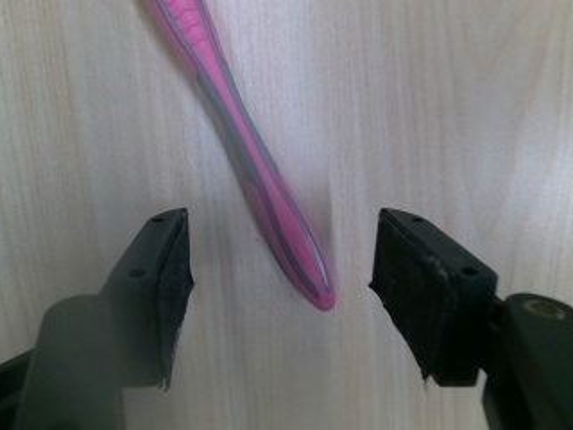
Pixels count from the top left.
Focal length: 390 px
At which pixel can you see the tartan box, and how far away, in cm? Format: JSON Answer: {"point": null, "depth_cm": null}
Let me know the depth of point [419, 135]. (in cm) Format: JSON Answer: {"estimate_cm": 13.3}
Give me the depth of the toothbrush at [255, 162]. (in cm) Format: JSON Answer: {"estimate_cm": 10.9}
